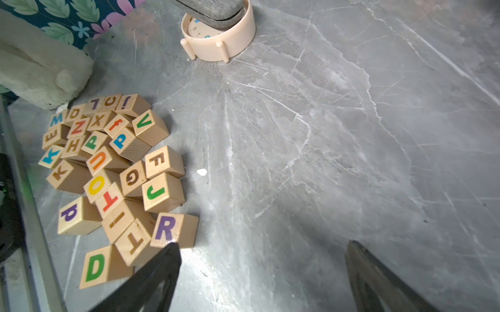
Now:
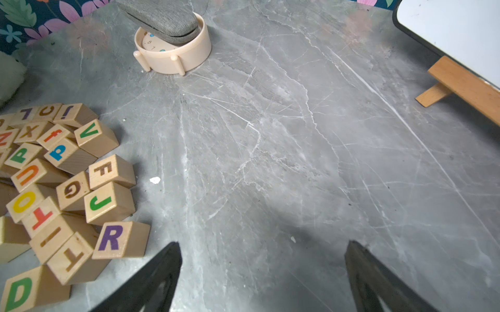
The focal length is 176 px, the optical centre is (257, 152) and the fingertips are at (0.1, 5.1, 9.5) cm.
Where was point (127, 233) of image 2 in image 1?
[179, 225]
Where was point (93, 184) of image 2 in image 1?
[149, 173]
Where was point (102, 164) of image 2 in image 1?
[156, 154]
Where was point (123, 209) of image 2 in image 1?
[175, 200]
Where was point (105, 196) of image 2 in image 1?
[159, 186]
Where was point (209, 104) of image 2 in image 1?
[254, 94]
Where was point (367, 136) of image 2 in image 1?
[453, 135]
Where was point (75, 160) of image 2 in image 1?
[134, 148]
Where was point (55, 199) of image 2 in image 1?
[119, 185]
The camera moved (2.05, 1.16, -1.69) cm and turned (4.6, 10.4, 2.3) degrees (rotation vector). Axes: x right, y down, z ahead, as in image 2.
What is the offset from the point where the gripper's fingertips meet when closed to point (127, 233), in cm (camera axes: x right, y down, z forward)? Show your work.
Match in image 1: (179, 225)
Lens distortion: small
Corrected for the turn = (179, 225) rotated by (-4.6, -10.4, -2.3) degrees = (136, 256)
Disparity in y = 256 − 233 = 23 px
Pixels from centre = 256 − 152 = 104 px
Depth = (focal length × move down − pixels from centre × move ahead) / disparity = (176 × 1.16 − 104 × (-1.69)) / 23 = (204.16 − (-175.76)) / 23 = 379.92 / 23 = 16.5 cm
Right of the camera ≈ -12.3 cm
Down from the camera ≈ 7.2 cm
Offset = (right, down, depth) − fingertips = (-12.3, 7.2, 16.5) − (0.1, 5.1, 9.5) = (-12.4, 2.1, 7.0) cm
If I closed now, would that point be between the fingertips? no
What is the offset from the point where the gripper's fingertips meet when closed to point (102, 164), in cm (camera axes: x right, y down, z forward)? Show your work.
Match in image 1: (156, 154)
Lens distortion: small, but non-square pixels can throw off triangulation
Estimated depth ≈ 19.8 cm
Right of the camera ≈ -17.7 cm
Down from the camera ≈ 1.3 cm
Offset = (right, down, depth) − fingertips = (-17.7, 1.3, 19.8) − (0.1, 5.1, 9.5) = (-17.8, -3.8, 10.3) cm
If I closed now, would that point be between the fingertips? no
